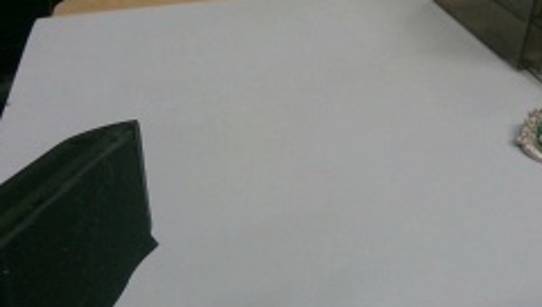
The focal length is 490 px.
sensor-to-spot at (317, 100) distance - 12.0 inches
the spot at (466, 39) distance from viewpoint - 14.0 inches
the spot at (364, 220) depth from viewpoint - 8.9 inches
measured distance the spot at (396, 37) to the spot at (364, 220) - 7.5 inches
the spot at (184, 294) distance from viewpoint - 8.1 inches
